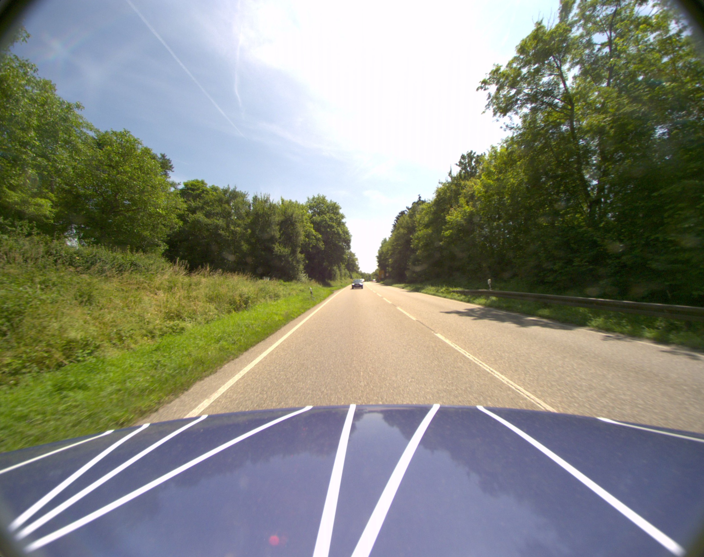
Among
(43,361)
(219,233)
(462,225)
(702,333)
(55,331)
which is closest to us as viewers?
(43,361)

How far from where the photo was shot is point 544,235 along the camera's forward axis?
1384cm

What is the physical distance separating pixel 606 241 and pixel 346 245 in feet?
128

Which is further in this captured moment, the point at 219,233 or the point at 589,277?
the point at 219,233

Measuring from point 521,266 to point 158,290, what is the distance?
20.0 meters

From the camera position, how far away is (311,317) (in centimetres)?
1091

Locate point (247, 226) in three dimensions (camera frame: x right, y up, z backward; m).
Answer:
(-12.56, 6.47, -29.14)

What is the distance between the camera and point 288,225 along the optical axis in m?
31.9

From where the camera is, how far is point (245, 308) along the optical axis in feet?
41.2

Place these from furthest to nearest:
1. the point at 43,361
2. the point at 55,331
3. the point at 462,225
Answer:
the point at 462,225 > the point at 55,331 > the point at 43,361

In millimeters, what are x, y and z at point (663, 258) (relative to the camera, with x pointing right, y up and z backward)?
(11343, 834, -9046)

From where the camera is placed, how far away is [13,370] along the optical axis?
4.16m

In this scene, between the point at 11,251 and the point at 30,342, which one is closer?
the point at 30,342

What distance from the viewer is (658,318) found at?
18.9 ft

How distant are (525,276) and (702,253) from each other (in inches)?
441

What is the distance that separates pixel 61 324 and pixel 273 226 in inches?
1086

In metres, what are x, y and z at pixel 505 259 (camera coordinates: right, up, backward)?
(12.02, 1.70, -19.59)

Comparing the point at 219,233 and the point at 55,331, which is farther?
the point at 219,233

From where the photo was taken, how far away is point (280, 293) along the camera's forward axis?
17655mm

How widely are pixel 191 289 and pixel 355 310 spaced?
8.03 m

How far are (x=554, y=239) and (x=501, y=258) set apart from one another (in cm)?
553

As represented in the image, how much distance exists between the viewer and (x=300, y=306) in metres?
13.4

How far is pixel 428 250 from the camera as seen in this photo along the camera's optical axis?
1271 inches
